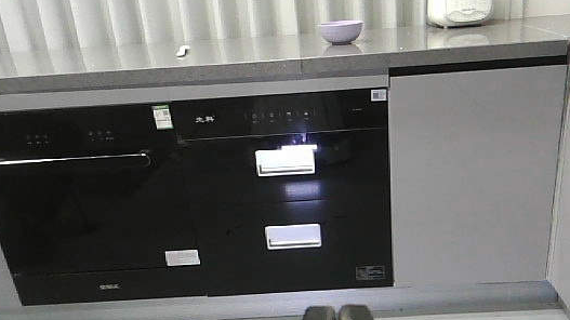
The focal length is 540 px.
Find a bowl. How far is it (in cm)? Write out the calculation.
Location: (336, 32)
Edges: (320, 32), (360, 32)
Size in pixels = 360 − 320 = 40 px
Real size ≈ 11.5 cm
Distance from the camera = focal length × real size ÷ size in pixels = 540 × 11.5 ÷ 40 = 155.2 cm
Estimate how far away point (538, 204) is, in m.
1.548
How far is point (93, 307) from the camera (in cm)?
171.9
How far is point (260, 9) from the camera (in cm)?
194.1
